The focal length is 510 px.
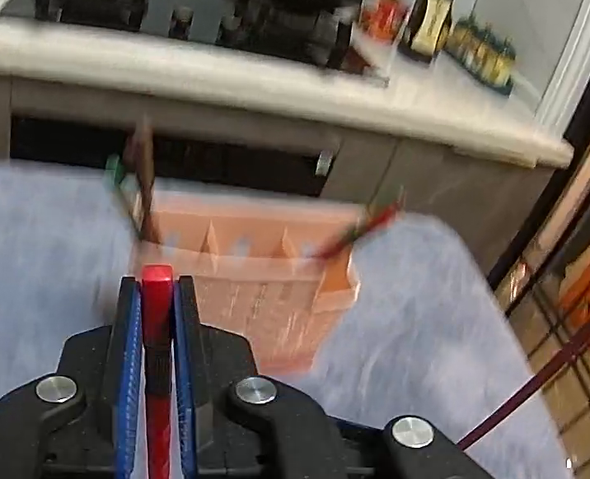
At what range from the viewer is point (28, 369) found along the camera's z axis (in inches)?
14.70

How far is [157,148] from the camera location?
2.763ft

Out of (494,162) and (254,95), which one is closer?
(254,95)

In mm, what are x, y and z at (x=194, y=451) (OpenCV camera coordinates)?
(-14, 34, 74)

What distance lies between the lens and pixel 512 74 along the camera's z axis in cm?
130.0

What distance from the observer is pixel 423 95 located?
40.50 inches

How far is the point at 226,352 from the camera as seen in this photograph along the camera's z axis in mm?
98

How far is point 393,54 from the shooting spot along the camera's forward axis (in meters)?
1.196

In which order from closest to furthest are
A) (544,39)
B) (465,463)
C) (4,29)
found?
(465,463)
(4,29)
(544,39)

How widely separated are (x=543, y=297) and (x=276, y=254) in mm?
1127

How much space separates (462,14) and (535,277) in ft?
2.712

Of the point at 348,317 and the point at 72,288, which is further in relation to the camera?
the point at 348,317

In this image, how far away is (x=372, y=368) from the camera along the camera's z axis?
0.506 m

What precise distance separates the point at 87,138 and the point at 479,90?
965mm

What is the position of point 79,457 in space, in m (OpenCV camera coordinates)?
(-0.030, 0.035, 0.068)

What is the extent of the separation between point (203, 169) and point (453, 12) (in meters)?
1.051

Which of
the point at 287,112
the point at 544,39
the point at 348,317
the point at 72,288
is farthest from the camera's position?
the point at 544,39

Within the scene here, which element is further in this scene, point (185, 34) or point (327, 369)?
point (185, 34)

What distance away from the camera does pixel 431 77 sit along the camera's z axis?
1.150 meters

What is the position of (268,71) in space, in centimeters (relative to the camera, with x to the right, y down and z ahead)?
(-4.0, -28.9, 84.4)

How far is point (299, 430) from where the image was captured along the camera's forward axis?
0.076m

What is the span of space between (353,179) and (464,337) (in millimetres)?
491

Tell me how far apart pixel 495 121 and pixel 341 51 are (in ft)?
1.266
